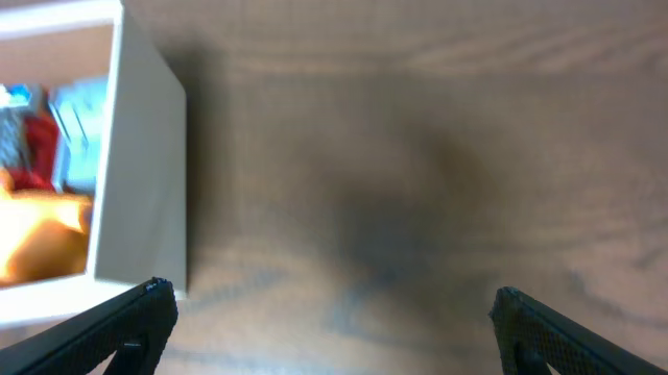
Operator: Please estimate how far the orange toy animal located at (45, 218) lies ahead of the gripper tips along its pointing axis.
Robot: 10.1 cm
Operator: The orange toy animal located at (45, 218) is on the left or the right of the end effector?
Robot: Left
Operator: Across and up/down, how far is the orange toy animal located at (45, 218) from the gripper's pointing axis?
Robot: Left: 17.1 cm and down: 2.9 cm
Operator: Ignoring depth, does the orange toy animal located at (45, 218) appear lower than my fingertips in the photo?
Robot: No
